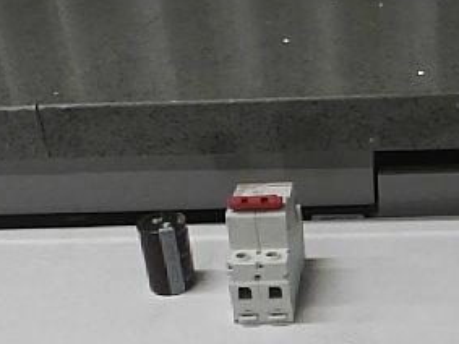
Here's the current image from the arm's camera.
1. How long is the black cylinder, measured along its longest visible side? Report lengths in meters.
0.05
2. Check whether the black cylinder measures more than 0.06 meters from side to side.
No.
